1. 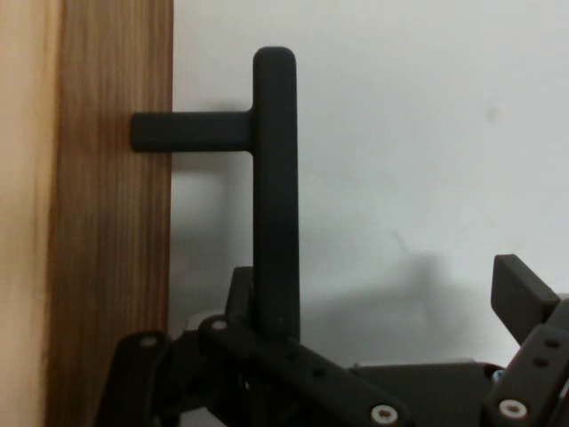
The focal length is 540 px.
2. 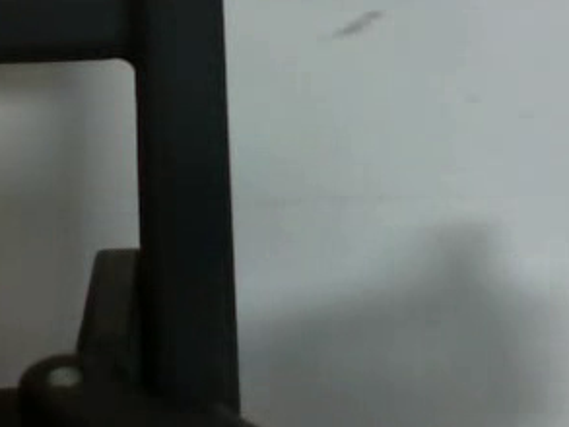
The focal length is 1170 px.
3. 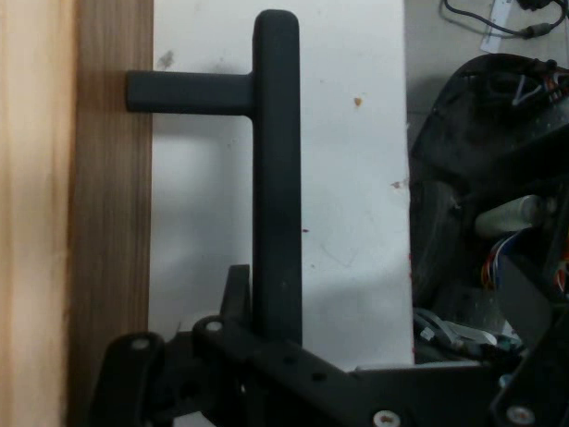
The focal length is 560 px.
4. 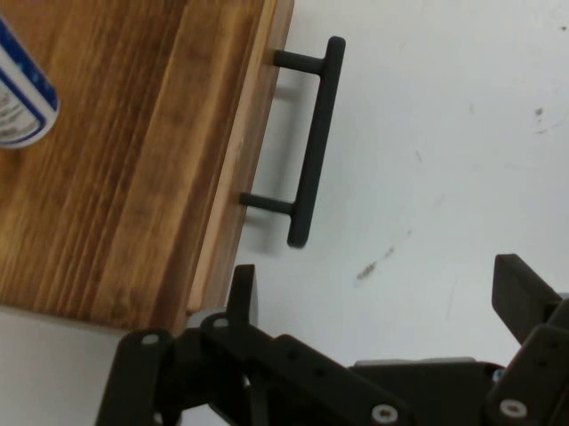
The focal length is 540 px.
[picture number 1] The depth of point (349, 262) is 230 millimeters.
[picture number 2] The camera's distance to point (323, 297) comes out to 250 millimeters.
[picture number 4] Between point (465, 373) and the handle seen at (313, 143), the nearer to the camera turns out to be point (465, 373).
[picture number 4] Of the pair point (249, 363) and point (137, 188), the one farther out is point (137, 188).
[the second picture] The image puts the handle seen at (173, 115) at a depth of 165 millimeters.
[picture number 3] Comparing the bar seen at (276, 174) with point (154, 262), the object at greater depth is point (154, 262).
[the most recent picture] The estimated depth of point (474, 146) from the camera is 478 millimeters.
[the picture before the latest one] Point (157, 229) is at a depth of 236 millimeters.
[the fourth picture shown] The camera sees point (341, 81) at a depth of 496 millimeters.
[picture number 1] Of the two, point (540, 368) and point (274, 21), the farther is point (274, 21).
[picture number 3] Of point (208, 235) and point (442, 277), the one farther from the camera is point (442, 277).
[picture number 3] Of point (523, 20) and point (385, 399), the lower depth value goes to point (385, 399).
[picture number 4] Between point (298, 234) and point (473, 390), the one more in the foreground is point (473, 390).
